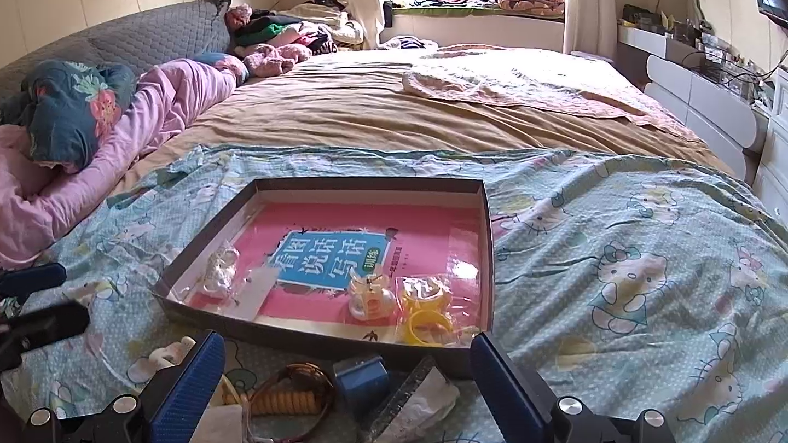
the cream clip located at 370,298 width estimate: 3.8 cm
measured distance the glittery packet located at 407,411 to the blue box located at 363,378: 3.5 cm
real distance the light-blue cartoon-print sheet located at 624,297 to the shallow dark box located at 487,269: 14.0 cm
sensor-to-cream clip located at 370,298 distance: 26.5 cm
